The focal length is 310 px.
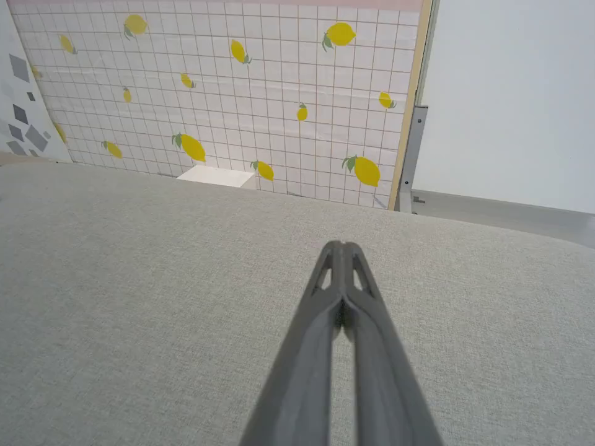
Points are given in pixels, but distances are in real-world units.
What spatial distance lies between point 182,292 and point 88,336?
0.254ft

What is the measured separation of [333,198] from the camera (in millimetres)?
997

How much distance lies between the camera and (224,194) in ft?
1.558

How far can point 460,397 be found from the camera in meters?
0.206

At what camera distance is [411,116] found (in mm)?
800

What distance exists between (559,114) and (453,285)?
909mm

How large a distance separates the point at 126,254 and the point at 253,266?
5.50 inches

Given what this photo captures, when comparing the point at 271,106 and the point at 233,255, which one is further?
the point at 271,106

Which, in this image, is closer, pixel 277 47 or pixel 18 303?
pixel 18 303

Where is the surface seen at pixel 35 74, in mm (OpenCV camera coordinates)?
(-906, -513, 1107)

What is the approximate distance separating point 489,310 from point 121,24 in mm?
1154

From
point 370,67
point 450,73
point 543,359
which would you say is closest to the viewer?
point 543,359

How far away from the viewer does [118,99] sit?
3.481 feet

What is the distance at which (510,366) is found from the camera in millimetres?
224

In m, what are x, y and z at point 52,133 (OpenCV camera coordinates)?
(-0.928, -0.341, 1.232)

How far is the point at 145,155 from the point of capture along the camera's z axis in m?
1.161

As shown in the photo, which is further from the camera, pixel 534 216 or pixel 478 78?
pixel 534 216

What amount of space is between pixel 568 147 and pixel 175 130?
1.277 meters

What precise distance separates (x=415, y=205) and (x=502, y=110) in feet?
1.383

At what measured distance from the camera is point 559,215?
0.980m

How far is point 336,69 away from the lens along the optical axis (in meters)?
0.798

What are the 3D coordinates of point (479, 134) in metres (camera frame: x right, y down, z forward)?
(0.591, -0.288, 0.931)

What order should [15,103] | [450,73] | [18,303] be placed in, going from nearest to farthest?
[18,303] < [450,73] < [15,103]
